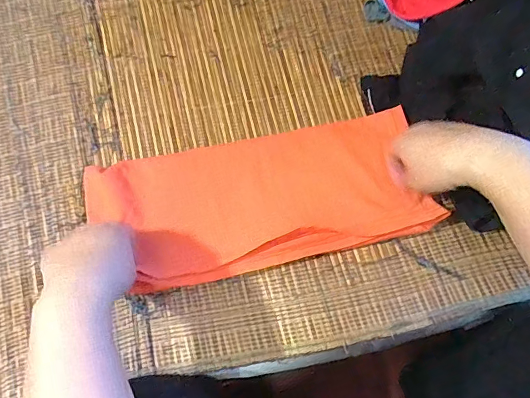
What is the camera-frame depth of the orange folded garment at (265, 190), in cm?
44.6
